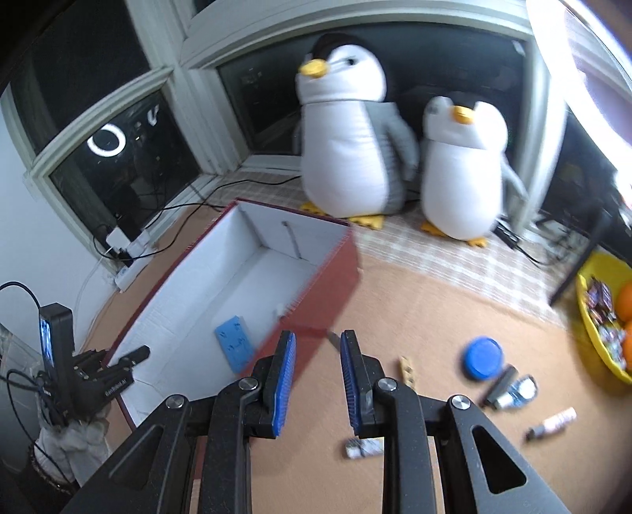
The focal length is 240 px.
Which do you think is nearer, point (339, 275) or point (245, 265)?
point (339, 275)

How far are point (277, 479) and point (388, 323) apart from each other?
0.736ft

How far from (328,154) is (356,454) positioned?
0.363 meters

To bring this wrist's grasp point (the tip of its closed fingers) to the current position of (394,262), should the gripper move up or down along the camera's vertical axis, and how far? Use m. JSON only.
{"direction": "up", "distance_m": 0.053}

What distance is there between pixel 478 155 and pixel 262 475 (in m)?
0.444

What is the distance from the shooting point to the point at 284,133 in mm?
509

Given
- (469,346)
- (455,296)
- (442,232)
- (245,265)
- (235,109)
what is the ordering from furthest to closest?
(235,109) > (245,265) > (442,232) > (455,296) > (469,346)

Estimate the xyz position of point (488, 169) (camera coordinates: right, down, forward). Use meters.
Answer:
(0.210, -0.129, 0.223)

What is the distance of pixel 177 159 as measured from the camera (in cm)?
54.2

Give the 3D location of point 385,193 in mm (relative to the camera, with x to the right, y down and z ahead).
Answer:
(101, -119, 336)

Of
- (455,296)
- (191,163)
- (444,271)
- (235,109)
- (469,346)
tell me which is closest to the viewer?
(469,346)

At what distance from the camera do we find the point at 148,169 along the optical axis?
48.3cm

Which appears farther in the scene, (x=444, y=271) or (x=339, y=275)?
(x=444, y=271)

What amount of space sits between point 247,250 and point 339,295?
0.187 meters

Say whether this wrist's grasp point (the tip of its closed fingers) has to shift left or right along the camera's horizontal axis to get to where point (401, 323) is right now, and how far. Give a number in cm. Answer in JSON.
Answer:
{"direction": "right", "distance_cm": 9.9}

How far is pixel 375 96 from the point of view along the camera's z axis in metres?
0.247

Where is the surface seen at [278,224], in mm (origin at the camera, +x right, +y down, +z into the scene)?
(-52, -67, 320)

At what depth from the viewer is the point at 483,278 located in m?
0.279

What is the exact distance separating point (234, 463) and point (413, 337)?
25.4 cm

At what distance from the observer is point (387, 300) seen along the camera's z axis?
0.971ft

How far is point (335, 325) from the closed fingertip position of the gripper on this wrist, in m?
0.166

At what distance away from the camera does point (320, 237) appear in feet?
0.951

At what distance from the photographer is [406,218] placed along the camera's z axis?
1.233 ft

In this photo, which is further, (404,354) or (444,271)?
(444,271)

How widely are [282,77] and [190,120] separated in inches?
11.20

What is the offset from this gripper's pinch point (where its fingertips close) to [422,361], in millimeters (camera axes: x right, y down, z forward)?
(115, 61, 112)

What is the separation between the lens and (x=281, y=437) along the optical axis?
0.732 feet
